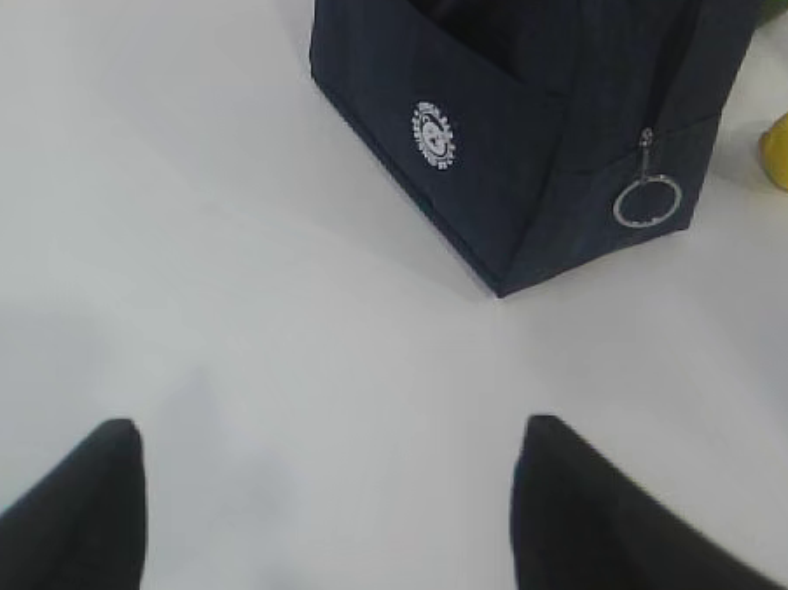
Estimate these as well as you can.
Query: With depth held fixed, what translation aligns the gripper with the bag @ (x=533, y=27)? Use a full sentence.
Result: Getting the TCP in line with the bag @ (x=533, y=27) takes 0.088 m right and 0.032 m up.
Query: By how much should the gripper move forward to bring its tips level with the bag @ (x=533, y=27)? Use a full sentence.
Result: The axial distance from the jaws to the bag @ (x=533, y=27) is 0.265 m.
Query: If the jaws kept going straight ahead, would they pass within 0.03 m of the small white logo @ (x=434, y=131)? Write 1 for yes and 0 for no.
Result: 0
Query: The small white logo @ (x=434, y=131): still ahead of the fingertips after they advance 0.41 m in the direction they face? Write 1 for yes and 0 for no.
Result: 0
